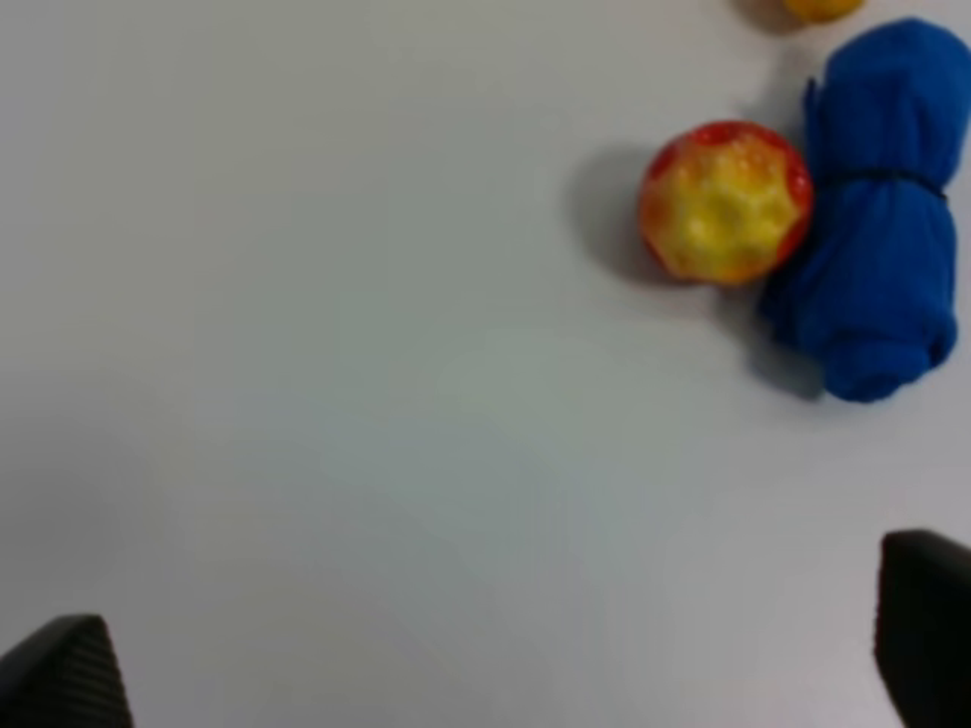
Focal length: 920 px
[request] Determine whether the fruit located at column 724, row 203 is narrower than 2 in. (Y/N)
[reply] N.
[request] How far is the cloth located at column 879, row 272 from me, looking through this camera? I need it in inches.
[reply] 14.4
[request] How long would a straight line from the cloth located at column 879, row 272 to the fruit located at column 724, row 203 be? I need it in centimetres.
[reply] 6.8
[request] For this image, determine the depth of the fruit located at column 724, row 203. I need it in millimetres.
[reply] 358
